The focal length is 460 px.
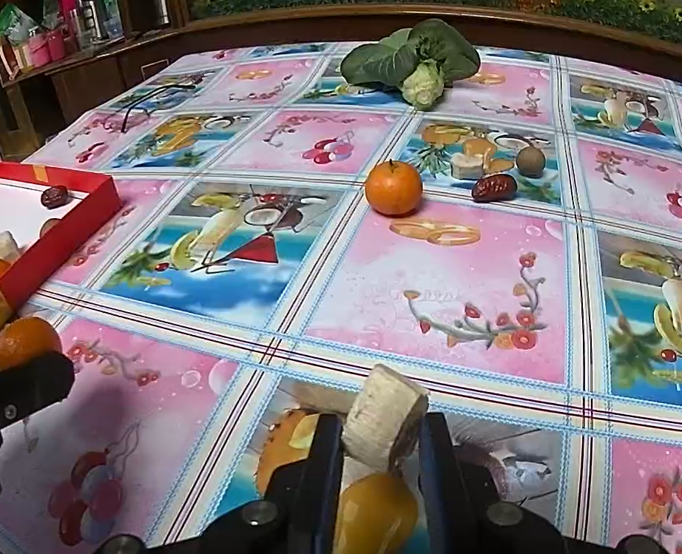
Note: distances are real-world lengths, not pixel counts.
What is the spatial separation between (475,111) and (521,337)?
0.961ft

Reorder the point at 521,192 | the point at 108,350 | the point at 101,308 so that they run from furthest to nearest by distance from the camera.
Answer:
the point at 521,192
the point at 101,308
the point at 108,350

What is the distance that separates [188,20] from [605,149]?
1.50m

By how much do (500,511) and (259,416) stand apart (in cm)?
13.2

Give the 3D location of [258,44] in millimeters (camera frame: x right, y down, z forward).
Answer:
(-272, -744, 1303)

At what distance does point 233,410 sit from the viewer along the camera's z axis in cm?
18.6

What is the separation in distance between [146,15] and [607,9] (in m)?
1.55

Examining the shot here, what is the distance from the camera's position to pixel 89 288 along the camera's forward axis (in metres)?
0.26

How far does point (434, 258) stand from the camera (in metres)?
0.25

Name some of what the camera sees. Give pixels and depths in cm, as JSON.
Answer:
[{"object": "pale beige slice", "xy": [387, 419], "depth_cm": 10.5}, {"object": "red date", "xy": [492, 187], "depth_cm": 27.9}, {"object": "leafy green vegetable", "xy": [420, 63], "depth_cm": 41.1}, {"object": "brown round fruit", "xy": [531, 161], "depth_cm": 30.1}, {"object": "red tray", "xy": [91, 211], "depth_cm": 30.5}]

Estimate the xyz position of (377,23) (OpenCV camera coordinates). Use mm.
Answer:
(90, -723, 1147)

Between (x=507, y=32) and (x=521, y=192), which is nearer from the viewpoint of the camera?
(x=521, y=192)

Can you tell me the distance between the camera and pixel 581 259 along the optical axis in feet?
0.78

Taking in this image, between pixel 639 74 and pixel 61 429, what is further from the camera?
pixel 639 74

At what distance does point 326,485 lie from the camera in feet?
0.26

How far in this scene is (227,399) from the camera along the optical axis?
0.19m

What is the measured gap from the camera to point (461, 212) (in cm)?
27.9

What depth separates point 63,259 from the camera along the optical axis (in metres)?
0.29
